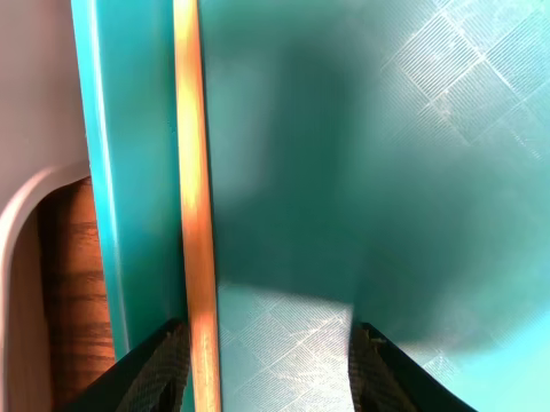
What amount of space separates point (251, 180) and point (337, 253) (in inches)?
1.11

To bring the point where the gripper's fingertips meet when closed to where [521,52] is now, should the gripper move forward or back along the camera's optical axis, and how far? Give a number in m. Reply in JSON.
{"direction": "back", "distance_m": 0.019}

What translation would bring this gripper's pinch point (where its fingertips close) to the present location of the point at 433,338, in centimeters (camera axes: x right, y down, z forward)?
(4.3, 0.0, 0.0)

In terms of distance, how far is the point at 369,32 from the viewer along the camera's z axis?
8.0 cm

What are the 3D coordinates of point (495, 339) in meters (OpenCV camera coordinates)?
(0.055, 0.033, 0.093)

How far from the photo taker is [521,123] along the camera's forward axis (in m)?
0.079

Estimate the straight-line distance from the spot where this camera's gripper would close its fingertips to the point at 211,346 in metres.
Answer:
0.017

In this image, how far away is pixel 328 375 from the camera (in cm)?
10.2

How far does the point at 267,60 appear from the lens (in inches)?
3.30

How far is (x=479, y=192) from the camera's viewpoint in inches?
3.32

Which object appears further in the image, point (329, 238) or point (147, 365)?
point (329, 238)

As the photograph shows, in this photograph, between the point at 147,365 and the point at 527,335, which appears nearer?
the point at 147,365

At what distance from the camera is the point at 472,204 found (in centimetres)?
8.5

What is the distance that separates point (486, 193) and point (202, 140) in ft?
0.217

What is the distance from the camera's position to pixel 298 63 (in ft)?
0.273

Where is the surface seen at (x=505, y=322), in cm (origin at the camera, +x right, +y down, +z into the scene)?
(5.7, 2.9, 9.1)

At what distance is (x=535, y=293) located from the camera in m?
0.088

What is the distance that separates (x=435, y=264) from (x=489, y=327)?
0.022 m

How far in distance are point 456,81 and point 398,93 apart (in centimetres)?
1.2

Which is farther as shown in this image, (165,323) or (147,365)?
(165,323)

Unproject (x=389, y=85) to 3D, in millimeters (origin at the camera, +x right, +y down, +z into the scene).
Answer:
(25, -26, 82)

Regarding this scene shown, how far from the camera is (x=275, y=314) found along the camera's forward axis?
3.96 inches

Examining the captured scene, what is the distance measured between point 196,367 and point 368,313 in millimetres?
49

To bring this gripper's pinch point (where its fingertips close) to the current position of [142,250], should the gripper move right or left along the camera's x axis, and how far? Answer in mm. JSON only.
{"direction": "left", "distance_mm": 29}
